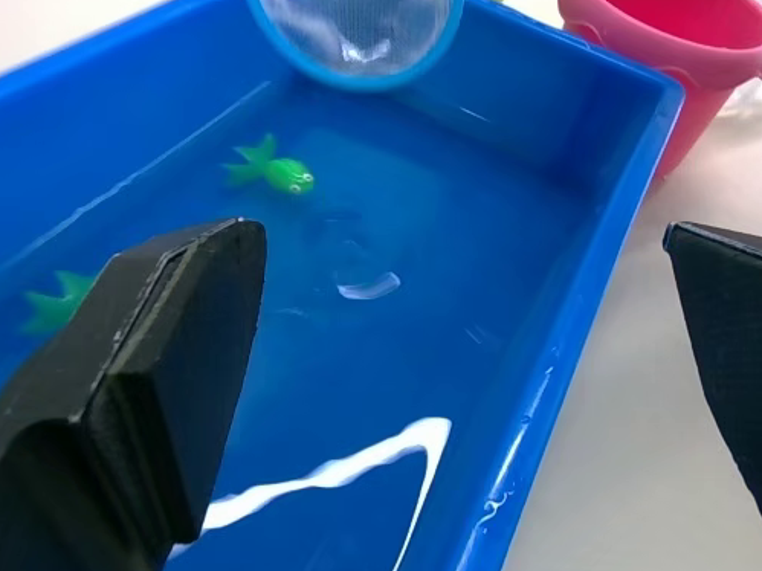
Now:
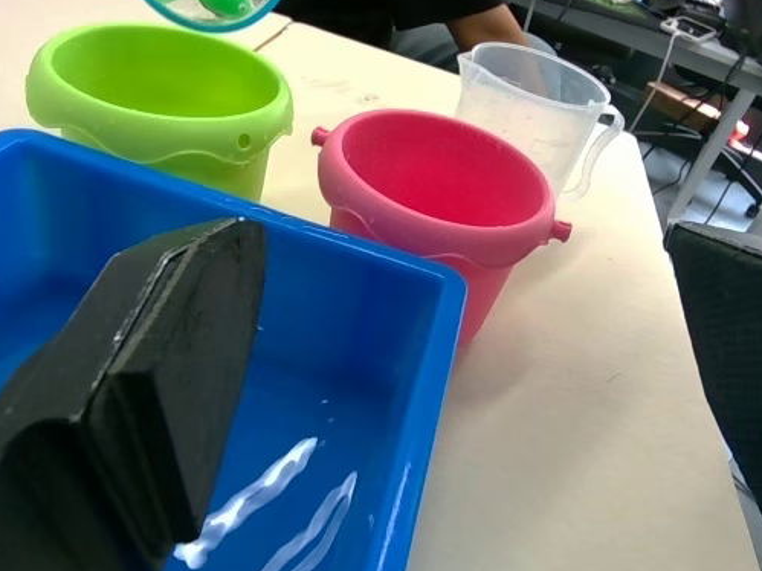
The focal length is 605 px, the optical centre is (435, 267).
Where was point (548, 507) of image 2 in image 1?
hidden
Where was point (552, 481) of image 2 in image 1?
hidden
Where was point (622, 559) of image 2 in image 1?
out of view
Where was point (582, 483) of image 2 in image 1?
hidden
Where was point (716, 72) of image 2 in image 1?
out of view
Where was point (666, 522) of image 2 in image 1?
out of view
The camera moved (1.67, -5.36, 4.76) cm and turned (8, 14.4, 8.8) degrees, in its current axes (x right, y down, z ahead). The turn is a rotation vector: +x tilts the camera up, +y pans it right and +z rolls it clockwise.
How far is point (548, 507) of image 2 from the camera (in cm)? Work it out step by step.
Same point in image 1: hidden, so can't triangulate
Estimated depth ≈ 25.6 cm
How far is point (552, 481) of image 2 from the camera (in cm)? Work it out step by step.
Same point in image 1: hidden, so can't triangulate
Estimated depth ≈ 26.7 cm
